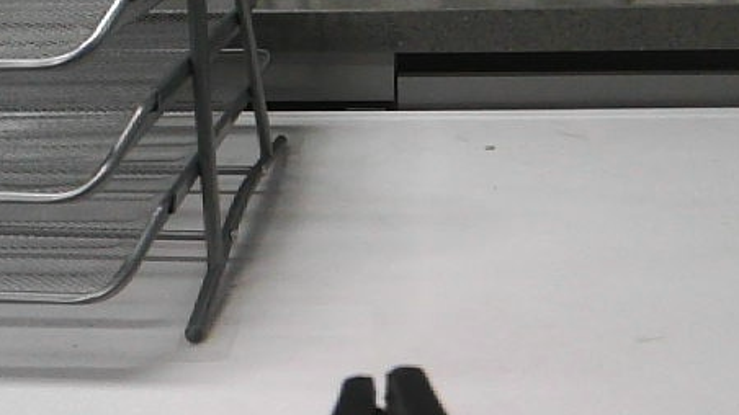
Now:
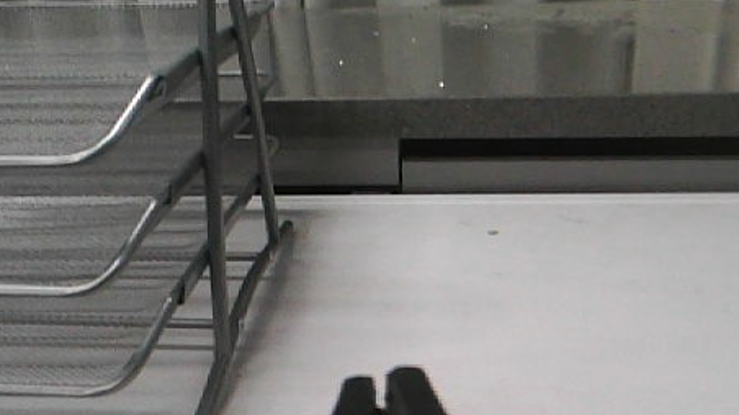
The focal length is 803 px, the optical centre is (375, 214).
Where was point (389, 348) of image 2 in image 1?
[385, 260]
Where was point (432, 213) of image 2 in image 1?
[428, 129]
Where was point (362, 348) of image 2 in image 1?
[357, 260]
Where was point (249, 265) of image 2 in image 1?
[241, 179]
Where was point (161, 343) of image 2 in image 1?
[152, 255]
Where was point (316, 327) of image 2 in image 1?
[309, 240]
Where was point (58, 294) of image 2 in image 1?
[42, 201]
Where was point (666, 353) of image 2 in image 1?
[660, 264]
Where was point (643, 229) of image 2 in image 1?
[641, 144]
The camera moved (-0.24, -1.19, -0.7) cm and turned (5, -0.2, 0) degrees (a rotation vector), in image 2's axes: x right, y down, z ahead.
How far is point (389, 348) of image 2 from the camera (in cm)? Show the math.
Same point in image 1: (385, 260)
Lens distortion: small
Without the rotation = (385, 260) rotated by (-5, 0.2, 0) degrees = (388, 331)
Shift in y = 331 - 348 = -17 px
Pixels from centre = 331 - 214 = 117 px
Depth = (focal length * move down - pixels from centre * move ahead) / shift = (803 * (-1.19) - 117 * (-0.7)) / (-17) = (-955.57 - (-81.9)) / (-17) = -873.67 / (-17) = 51.4 cm
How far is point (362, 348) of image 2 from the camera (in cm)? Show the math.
Same point in image 1: (357, 260)
Lens distortion: small
Without the rotation = (357, 260) rotated by (-5, 0.2, 0) degrees = (360, 331)
Shift in y = 331 - 348 = -17 px
Pixels from centre = 331 - 214 = 117 px
Depth = (focal length * move down - pixels from centre * move ahead) / shift = (803 * (-1.19) - 117 * (-0.7)) / (-17) = (-955.57 - (-81.9)) / (-17) = -873.67 / (-17) = 51.4 cm
